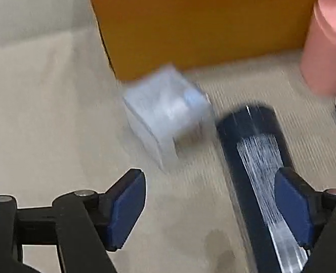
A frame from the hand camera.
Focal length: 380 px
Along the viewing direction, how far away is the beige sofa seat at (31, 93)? roughly 32.2 cm
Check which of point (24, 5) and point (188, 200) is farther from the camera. point (24, 5)
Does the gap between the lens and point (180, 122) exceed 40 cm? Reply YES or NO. NO
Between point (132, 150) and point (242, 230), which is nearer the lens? point (242, 230)
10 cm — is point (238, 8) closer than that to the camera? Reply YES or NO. NO
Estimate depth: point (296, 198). roughly 10.9 cm
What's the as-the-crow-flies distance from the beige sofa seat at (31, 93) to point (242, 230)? roughly 21.4 cm
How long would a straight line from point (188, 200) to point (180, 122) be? roughly 5.3 cm
